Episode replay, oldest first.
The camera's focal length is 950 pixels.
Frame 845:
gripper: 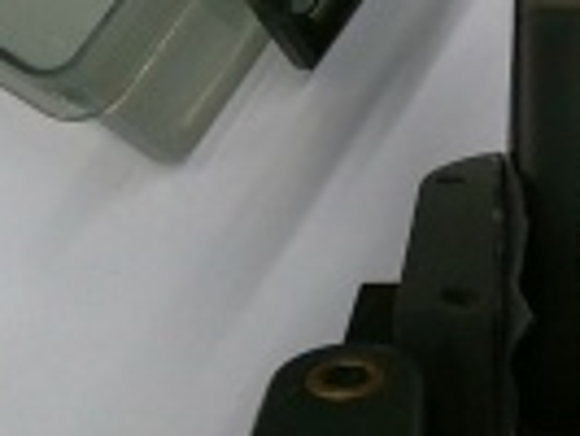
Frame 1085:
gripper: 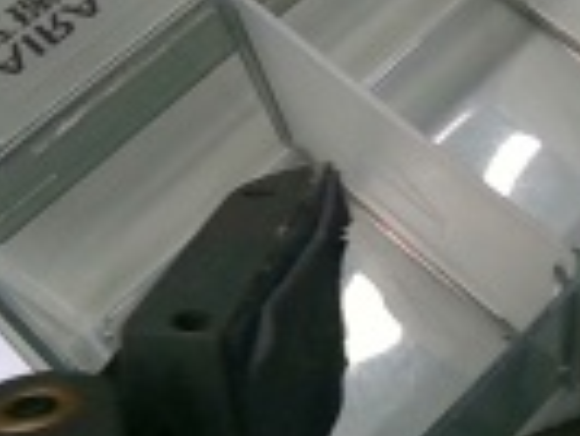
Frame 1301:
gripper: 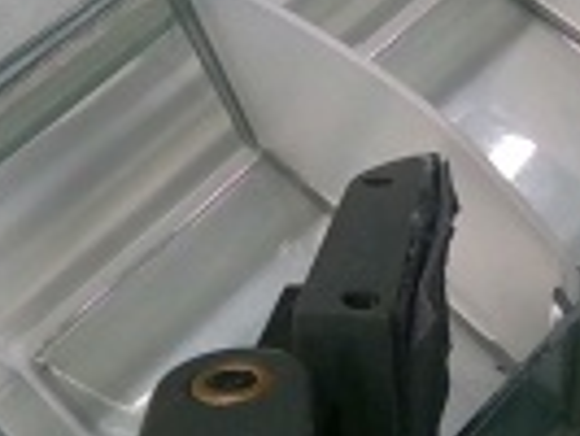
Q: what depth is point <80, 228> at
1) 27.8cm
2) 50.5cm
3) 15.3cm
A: 3)
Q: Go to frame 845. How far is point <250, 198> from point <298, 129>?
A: 1.4cm
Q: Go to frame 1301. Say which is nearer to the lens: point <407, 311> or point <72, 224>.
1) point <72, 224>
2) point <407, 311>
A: 2)
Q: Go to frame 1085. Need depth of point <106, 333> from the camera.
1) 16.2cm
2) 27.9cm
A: 1)
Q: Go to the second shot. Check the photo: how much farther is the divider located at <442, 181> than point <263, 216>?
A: 3.0cm
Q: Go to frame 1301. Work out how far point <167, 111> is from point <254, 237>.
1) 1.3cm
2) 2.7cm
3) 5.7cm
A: 2)
